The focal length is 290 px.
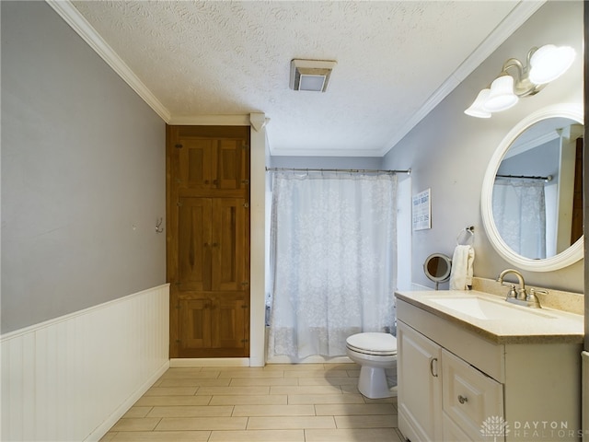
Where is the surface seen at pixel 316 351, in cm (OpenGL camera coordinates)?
(21, -126, -282)

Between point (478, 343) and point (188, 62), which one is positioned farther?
point (188, 62)

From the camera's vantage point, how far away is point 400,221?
3.19 metres

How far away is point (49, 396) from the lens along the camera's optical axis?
53.3 inches

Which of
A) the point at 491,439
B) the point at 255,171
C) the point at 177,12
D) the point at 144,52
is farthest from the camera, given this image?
the point at 255,171

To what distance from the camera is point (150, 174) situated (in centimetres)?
242

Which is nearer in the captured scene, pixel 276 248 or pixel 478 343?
pixel 478 343

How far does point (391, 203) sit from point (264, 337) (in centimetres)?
180

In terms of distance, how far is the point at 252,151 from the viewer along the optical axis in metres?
2.79

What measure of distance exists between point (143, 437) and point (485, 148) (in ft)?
8.77

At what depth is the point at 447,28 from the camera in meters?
1.60

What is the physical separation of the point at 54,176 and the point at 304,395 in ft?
6.97

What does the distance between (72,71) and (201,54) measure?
71cm

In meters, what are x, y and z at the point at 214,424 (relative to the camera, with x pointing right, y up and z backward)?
(-0.51, -1.30, -1.87)

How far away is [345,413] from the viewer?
6.48ft

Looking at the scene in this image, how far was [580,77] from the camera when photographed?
3.94ft

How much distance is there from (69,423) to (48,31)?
191cm

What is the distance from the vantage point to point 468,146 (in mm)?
1904

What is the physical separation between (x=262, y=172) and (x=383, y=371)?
1.97 meters

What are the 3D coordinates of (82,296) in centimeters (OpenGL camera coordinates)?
(-115, -41, -158)

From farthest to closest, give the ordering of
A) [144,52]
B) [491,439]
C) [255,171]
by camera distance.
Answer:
[255,171] > [144,52] > [491,439]

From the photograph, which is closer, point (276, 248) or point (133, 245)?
point (133, 245)

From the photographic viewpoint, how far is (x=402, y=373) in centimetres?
169
